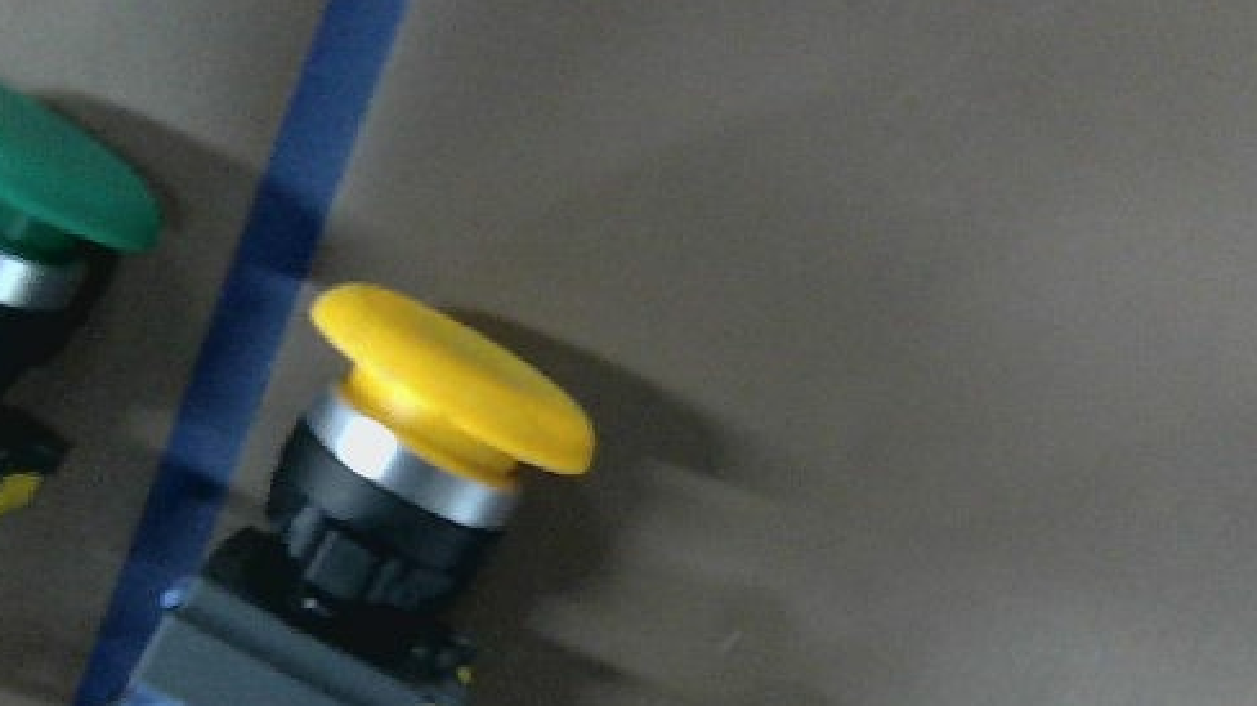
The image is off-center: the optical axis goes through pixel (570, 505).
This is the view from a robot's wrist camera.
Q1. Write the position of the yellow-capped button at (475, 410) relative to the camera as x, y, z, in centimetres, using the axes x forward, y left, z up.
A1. (14.3, 1.1, 1.1)

